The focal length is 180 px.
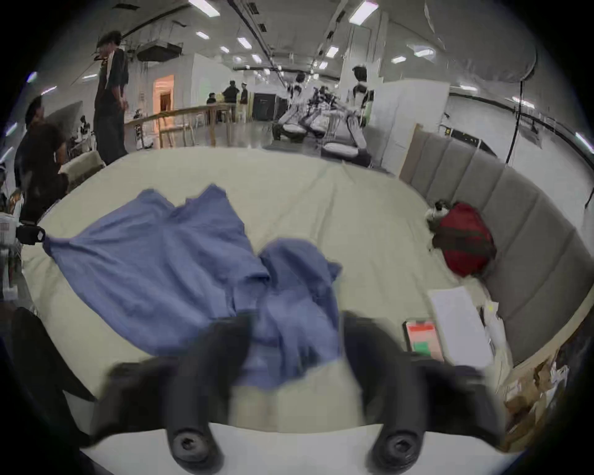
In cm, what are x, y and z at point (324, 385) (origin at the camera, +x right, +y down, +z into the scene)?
(3.5, 19.4, 17.6)

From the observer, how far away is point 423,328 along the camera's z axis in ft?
0.78

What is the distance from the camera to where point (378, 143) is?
2.81 m

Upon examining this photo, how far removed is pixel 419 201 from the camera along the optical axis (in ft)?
2.24

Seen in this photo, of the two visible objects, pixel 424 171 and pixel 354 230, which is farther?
pixel 424 171

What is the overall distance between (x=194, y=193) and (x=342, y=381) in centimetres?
57.6

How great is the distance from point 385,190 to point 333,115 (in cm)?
336.2

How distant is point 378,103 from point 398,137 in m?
1.06

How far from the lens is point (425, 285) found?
1.056ft

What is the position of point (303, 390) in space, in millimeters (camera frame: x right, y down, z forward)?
(8, 195, 169)

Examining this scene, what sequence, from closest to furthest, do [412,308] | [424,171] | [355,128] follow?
[412,308] < [424,171] < [355,128]

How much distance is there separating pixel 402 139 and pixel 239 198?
2.92 metres

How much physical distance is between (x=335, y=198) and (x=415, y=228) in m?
0.29

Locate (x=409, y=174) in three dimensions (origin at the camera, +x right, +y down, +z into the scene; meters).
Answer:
(0.634, -0.356, 0.821)

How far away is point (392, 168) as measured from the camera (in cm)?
254.0

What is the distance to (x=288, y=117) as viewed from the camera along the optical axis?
3062 millimetres

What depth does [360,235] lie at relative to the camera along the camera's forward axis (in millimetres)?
425

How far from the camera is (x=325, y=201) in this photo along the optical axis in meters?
0.53

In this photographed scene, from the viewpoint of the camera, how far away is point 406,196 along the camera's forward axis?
70.0 centimetres

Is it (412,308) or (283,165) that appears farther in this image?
(283,165)

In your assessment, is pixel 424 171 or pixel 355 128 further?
pixel 355 128

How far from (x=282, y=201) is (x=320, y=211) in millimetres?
110

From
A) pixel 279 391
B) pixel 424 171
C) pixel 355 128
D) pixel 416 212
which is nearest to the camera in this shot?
pixel 279 391
